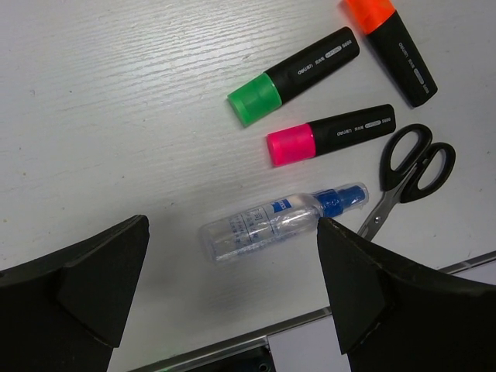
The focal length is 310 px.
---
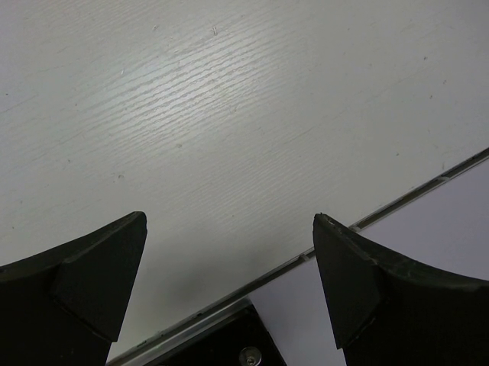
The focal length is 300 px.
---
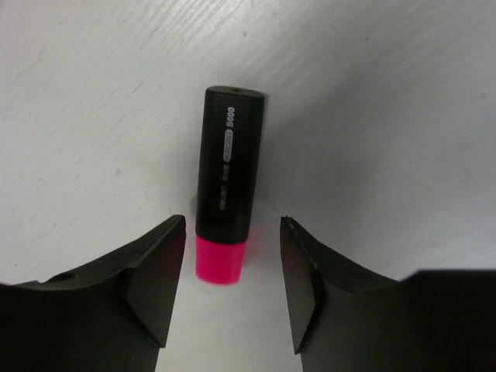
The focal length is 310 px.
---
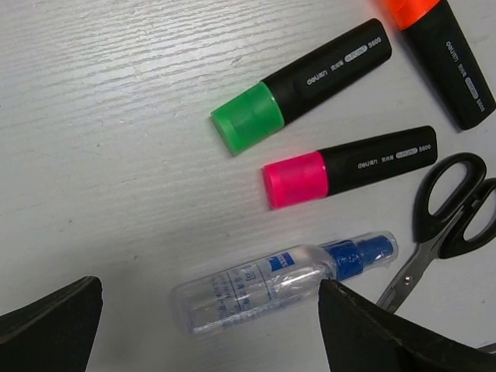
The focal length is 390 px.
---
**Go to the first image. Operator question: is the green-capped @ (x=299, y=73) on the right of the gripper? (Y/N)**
Y.

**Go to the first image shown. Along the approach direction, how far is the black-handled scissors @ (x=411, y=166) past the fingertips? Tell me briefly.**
The approach-axis offset between the TCP and the black-handled scissors @ (x=411, y=166) is 0.097 m.

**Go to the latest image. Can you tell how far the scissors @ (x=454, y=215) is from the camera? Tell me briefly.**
The estimated depth of the scissors @ (x=454, y=215) from the camera is 0.247 m.

